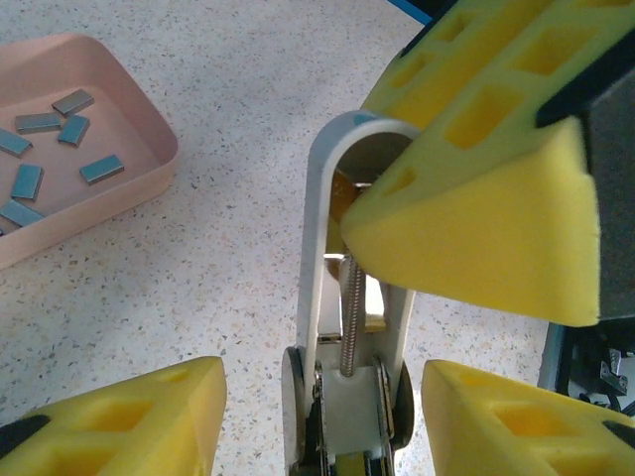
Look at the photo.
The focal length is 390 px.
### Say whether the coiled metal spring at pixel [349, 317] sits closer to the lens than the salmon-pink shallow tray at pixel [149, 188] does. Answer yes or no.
yes

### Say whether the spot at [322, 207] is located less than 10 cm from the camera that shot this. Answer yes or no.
yes

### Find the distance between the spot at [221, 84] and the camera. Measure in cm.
35.4

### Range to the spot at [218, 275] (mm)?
275

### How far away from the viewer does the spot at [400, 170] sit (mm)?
61

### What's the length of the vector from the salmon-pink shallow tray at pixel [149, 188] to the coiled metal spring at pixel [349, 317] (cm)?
22.6

